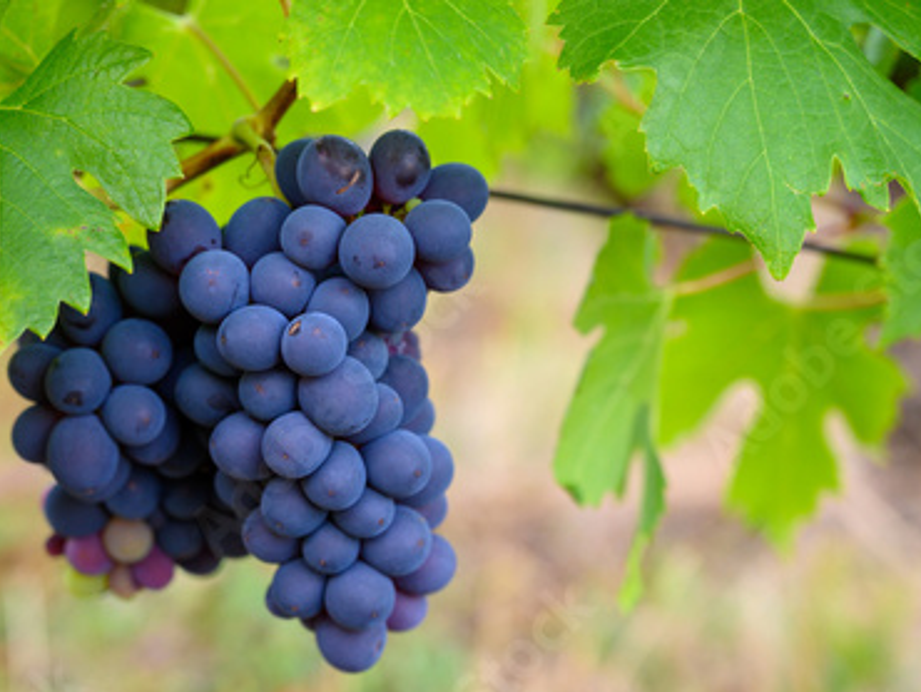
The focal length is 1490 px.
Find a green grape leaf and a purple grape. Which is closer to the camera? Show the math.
Green grape leaf: pixel (616, 382), depth ≈ 40.6 cm
Purple grape: pixel (334, 175), depth ≈ 29.9 cm
Compare the depths: 29.9 < 40.6
Closer to the camera: purple grape
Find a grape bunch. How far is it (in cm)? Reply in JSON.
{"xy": [270, 394], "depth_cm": 30.3}
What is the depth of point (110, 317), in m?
0.32
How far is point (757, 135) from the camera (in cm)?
30.3
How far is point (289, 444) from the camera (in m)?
0.30
